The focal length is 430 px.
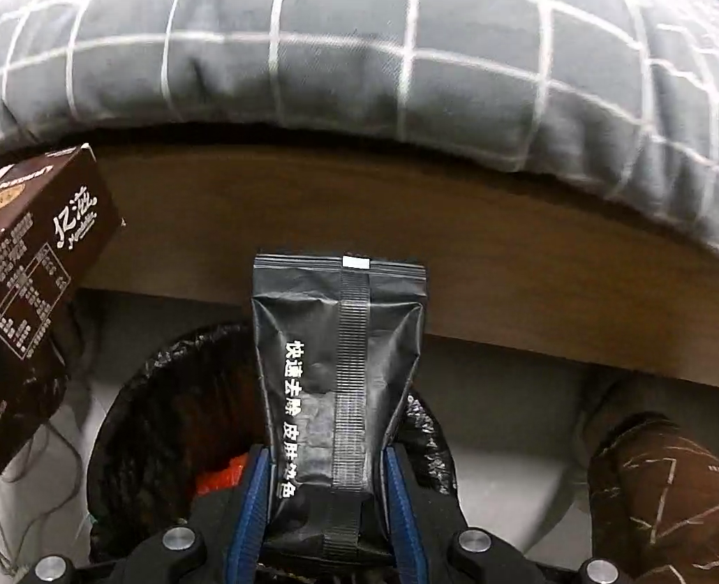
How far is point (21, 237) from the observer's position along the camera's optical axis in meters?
0.111

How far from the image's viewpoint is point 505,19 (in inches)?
5.10

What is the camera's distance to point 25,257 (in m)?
0.113

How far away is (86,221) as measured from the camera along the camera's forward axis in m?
0.144

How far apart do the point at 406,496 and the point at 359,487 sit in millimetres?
26

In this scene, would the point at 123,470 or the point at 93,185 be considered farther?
the point at 123,470

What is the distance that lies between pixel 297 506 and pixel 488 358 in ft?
1.747

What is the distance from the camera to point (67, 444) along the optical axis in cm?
52.0

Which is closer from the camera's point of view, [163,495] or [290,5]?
[290,5]

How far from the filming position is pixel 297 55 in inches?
5.54

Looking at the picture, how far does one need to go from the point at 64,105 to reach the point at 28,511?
64.9 cm

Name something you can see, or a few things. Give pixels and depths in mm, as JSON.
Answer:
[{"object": "black plastic bag", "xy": [153, 430], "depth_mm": 328}]

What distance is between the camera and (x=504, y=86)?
0.449 ft

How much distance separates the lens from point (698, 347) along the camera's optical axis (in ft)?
0.919

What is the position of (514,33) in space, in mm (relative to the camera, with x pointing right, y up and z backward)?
(57, 96, -130)

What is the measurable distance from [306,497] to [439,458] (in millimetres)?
203

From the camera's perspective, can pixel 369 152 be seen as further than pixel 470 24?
Yes

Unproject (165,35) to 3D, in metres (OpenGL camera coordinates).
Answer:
(-0.075, 0.107, -0.139)
